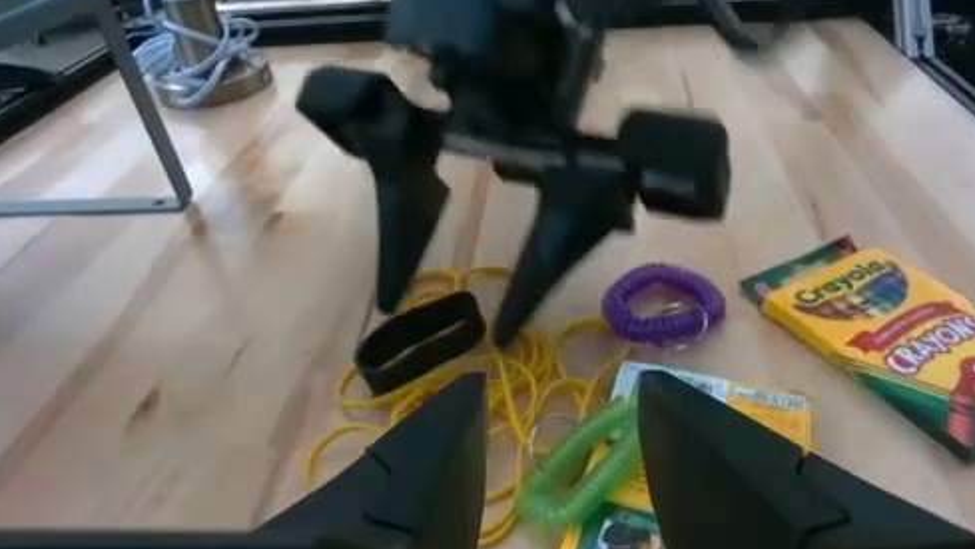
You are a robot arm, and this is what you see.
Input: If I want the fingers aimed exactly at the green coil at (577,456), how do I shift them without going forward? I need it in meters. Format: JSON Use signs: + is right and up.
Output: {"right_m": 0.013, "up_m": -0.076}
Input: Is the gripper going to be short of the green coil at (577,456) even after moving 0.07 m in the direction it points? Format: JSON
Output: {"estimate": true}
